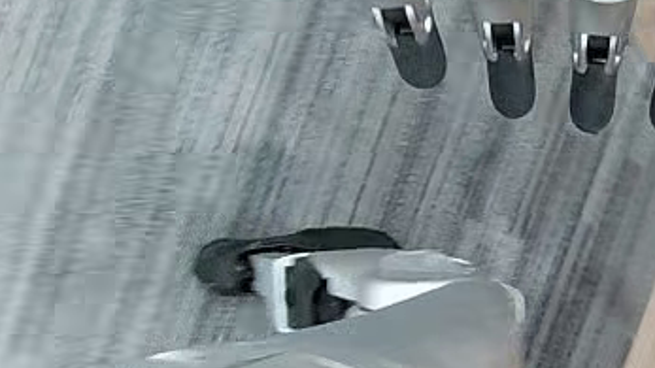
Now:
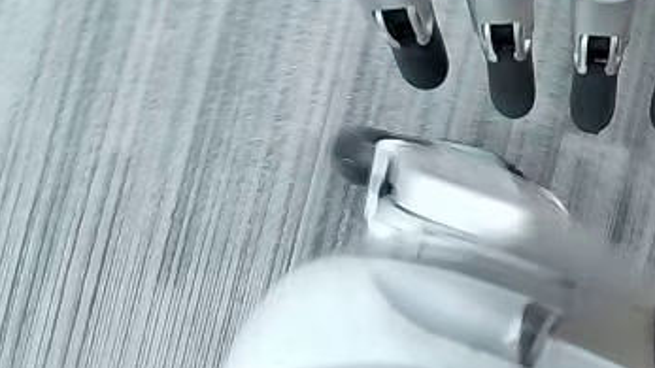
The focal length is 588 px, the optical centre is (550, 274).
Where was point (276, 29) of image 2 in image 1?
[172, 85]
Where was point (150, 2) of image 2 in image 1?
[12, 32]
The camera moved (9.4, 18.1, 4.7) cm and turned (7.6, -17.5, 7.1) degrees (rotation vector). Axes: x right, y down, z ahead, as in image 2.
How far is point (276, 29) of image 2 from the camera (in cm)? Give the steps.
Same point in image 1: (172, 85)
Lens distortion: small
Without the rotation = (172, 85) rotated by (-7.6, 17.5, -7.1) degrees = (384, 217)
Shift in y = 217 - 29 = 188 px
Pixels from centre = 217 - 274 = -57 px
Depth = (focal length * move down - pixels from centre * move ahead) / shift = (588 * 18.1 - (-57) * 4.7) / 188 = (10642.8 - (-267.9)) / 188 = 10910.7 / 188 = 58.0 cm
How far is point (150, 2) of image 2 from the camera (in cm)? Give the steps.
Same point in image 1: (12, 32)
Lens distortion: small
Without the rotation = (12, 32) rotated by (-7.6, 17.5, -7.1) degrees = (273, 198)
Shift in y = 198 - 2 = 196 px
Pixels from centre = 198 - 274 = -76 px
Depth = (focal length * move down - pixels from centre * move ahead) / shift = (588 * 18.1 - (-76) * 4.7) / 196 = (10642.8 - (-357.2)) / 196 = 11000 / 196 = 56.1 cm
